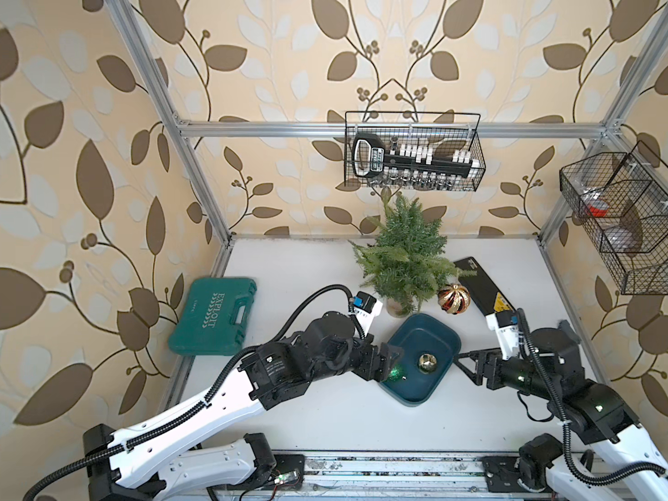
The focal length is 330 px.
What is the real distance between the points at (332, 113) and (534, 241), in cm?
84.5
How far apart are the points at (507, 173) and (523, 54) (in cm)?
33.8
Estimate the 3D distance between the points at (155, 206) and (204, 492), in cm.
69.6
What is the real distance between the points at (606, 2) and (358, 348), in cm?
91.8
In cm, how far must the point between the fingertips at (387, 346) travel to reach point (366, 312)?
12.5
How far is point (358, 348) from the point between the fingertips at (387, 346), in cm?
13.0
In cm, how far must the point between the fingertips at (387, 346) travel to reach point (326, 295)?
16.4
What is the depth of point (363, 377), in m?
0.590
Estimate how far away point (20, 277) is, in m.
0.545
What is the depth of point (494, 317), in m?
0.656
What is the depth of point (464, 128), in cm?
92.1
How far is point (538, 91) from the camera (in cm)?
87.1
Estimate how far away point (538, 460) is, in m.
0.642
